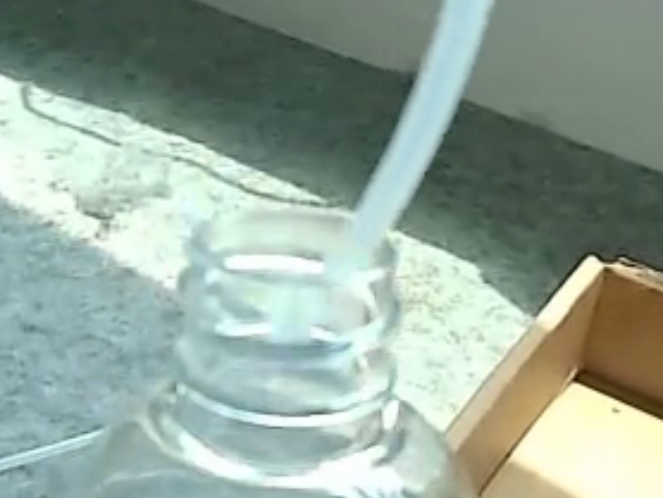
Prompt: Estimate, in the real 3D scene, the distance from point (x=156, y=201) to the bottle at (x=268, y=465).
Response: 0.296 m

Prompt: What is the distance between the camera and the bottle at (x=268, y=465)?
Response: 0.102 m

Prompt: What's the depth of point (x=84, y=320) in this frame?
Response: 0.330 m

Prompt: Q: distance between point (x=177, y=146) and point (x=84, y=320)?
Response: 0.113 m

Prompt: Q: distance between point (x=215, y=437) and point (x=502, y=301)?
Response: 0.270 m

